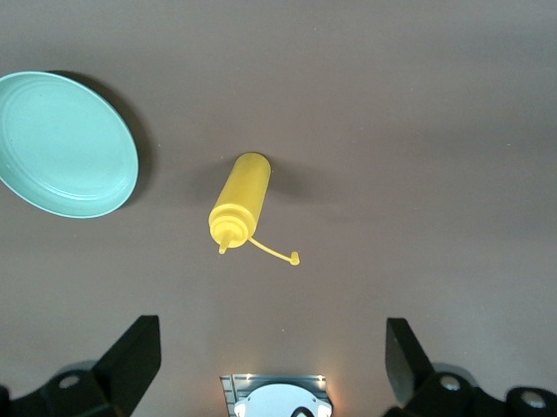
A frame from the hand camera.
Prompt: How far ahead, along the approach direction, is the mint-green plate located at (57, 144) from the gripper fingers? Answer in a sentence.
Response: Projected onto the approach axis, the distance from the fingertips to the mint-green plate located at (57, 144) comes to 32.0 centimetres.

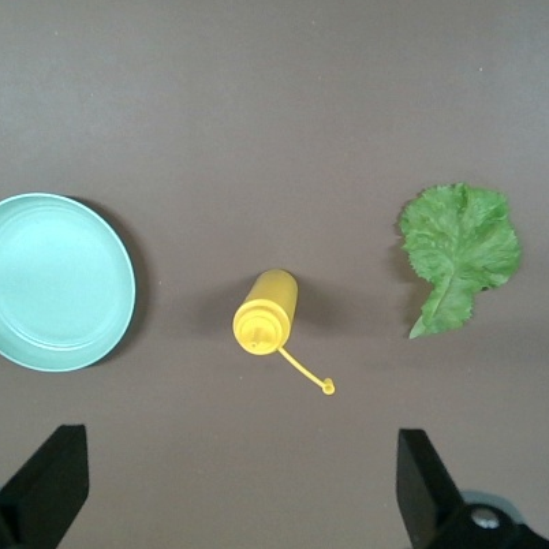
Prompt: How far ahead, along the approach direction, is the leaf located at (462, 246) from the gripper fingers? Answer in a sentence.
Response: Projected onto the approach axis, the distance from the fingertips to the leaf located at (462, 246) comes to 37.8 centimetres.

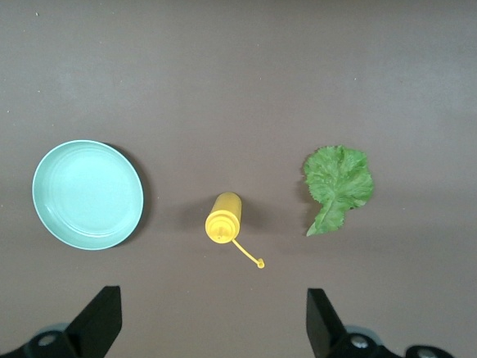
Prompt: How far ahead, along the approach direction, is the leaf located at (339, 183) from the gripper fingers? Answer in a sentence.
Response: Projected onto the approach axis, the distance from the fingertips to the leaf located at (339, 183) comes to 38.7 centimetres.

